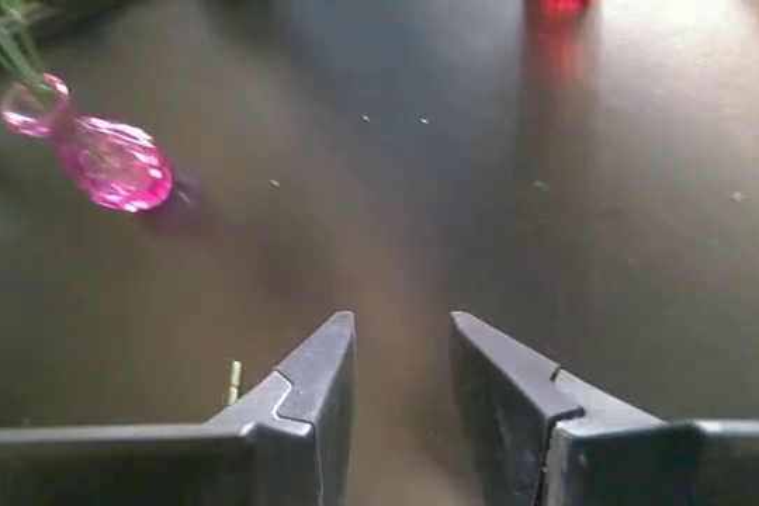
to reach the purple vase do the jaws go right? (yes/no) No.
